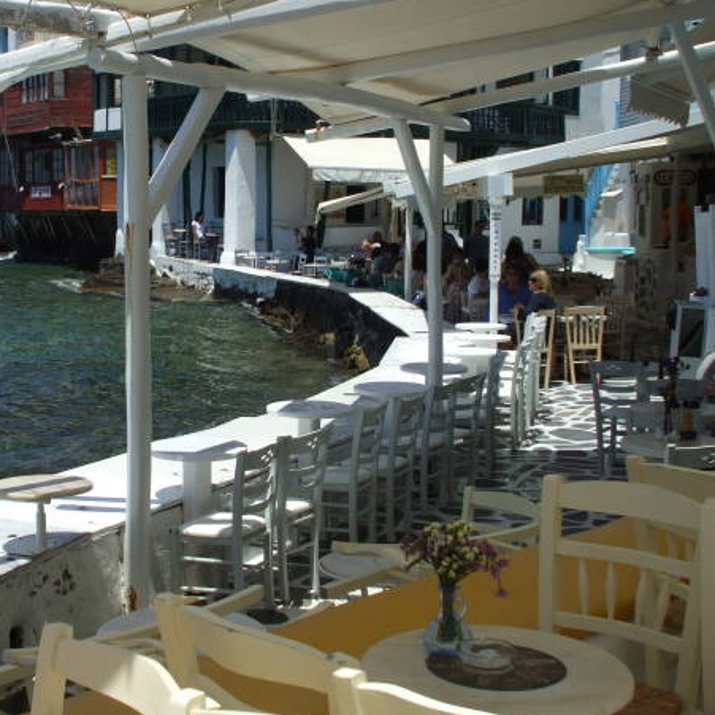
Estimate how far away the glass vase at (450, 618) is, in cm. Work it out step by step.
Edge pixels: (447, 581), (447, 655)
True size ≈ 19.9 cm
Apparent size = 655 - 581 = 74 px
Focal length ≈ 1200 px
Depth = focal length × true size / apparent size = 1200 × 19.9 / 74 = 322.7 cm
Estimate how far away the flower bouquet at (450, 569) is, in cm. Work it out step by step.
Edge pixels: (453, 520), (453, 655)
True size ≈ 36.4 cm
Apparent size = 655 - 520 = 135 px
Depth = focal length × true size / apparent size = 1200 × 36.4 / 135 = 323.6 cm
